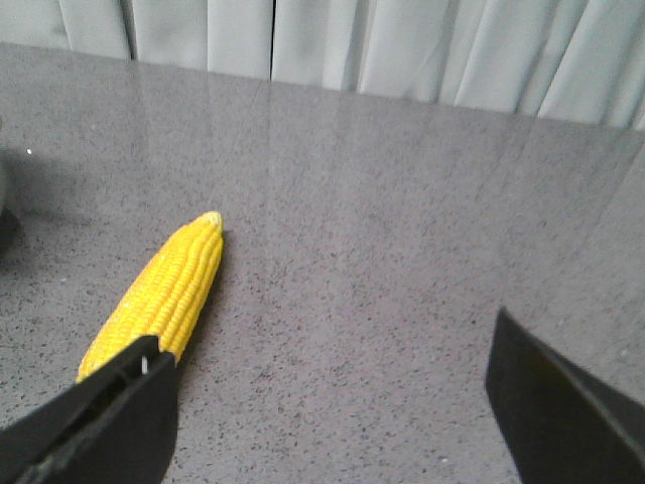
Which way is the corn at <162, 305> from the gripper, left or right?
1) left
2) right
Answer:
1)
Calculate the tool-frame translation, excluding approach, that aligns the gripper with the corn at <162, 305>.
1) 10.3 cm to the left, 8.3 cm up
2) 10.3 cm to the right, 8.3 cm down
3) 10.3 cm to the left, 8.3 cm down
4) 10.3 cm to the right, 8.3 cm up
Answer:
3)
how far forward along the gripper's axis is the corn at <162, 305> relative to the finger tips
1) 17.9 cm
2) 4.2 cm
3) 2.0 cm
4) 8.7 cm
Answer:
1)
